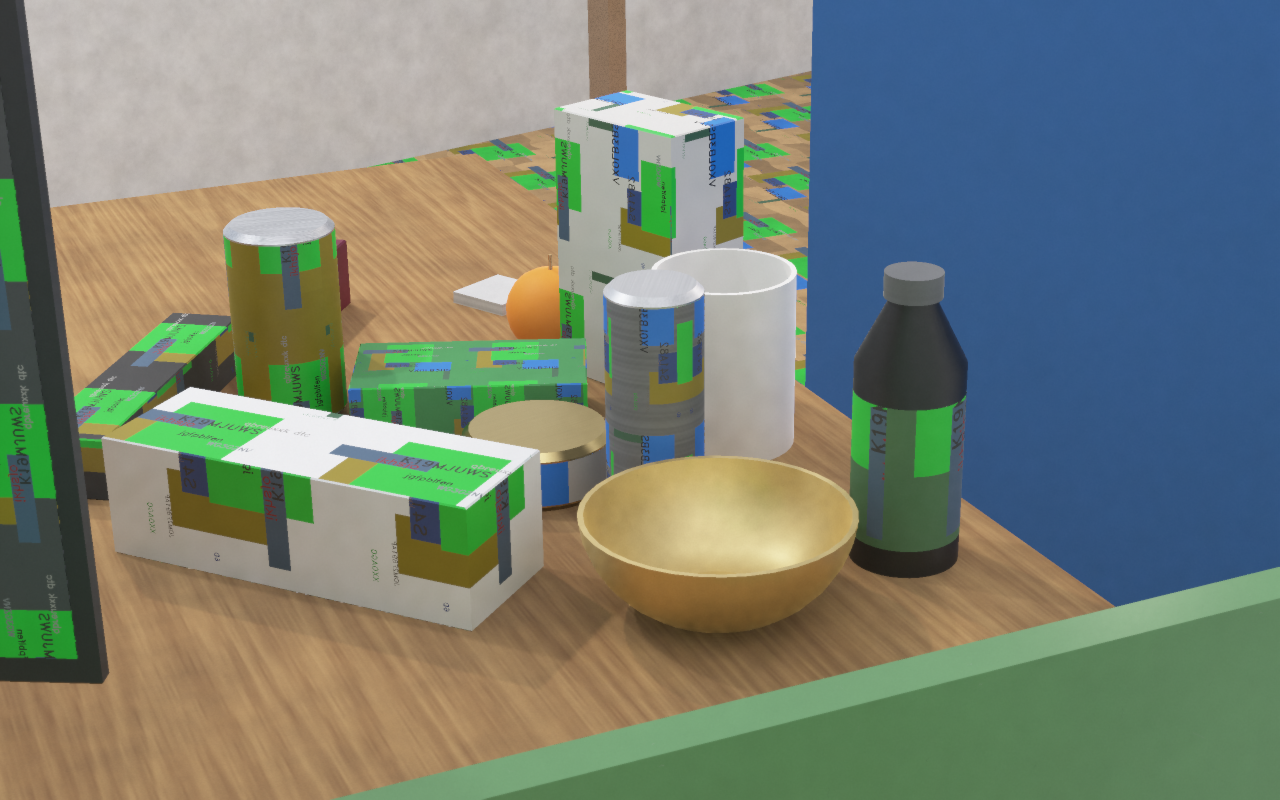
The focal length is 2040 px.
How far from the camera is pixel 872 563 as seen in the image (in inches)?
41.29

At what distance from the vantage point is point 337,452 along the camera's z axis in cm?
103.5

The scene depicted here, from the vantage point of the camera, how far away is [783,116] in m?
5.112

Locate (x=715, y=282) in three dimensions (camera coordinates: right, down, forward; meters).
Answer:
(0.045, -0.070, 1.218)

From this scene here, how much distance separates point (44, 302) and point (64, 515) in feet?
0.284

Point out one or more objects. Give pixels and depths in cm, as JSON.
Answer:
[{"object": "bowl", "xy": [717, 537], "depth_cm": 106.1}]

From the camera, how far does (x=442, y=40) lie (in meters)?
4.762

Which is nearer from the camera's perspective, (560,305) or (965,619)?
(965,619)

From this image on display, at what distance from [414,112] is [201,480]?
3811 millimetres

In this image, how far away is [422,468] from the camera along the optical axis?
1.015 m

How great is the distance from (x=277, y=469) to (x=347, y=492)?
4.2cm

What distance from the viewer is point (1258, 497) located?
1.433 meters

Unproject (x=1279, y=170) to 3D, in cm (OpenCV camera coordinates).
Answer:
(42.5, -15.3, 135.7)

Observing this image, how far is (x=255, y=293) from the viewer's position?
1200 millimetres

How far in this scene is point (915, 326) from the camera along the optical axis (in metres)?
1.006

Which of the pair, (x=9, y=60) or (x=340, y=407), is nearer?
(x=9, y=60)

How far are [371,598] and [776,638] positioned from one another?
203mm

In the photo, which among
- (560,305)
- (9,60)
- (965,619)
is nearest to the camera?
(9,60)
